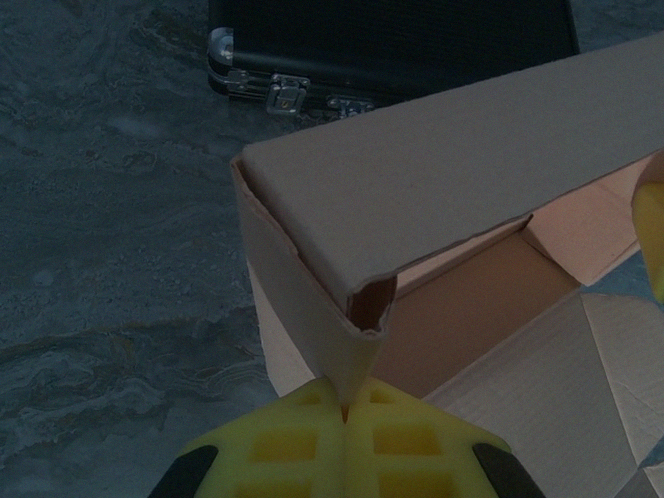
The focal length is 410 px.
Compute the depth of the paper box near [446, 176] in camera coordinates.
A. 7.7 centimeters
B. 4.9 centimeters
A
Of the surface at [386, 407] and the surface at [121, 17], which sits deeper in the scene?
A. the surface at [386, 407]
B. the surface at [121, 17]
B
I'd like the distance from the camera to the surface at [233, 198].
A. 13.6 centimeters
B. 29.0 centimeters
B
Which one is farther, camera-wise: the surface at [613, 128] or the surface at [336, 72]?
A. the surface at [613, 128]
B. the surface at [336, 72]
B
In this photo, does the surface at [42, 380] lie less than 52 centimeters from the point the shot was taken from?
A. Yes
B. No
A
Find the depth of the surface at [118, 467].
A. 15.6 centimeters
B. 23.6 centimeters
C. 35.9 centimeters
B
